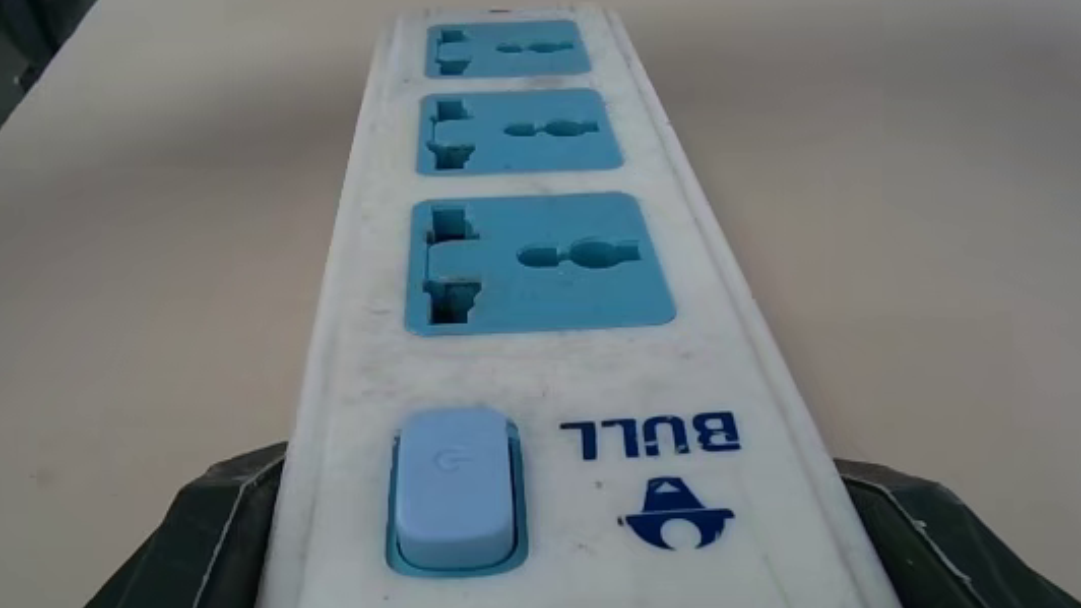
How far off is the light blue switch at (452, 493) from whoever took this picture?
3 in, roughly.
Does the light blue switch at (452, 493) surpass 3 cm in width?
no
